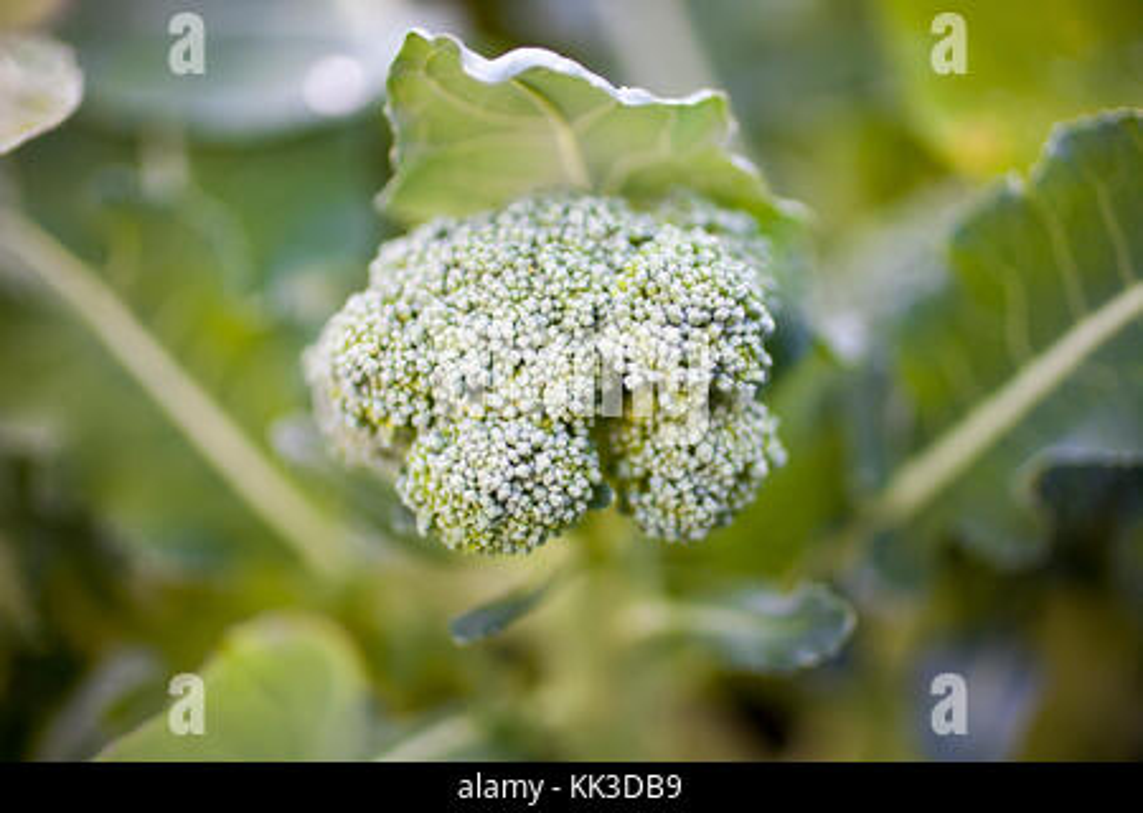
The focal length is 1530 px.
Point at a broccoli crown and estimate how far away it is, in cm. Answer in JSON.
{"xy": [560, 367], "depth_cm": 28.2}
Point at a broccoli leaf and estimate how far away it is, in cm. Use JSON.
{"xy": [549, 133], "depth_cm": 30.3}
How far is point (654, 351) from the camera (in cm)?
28.0
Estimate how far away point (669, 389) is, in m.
0.28
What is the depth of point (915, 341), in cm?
36.6
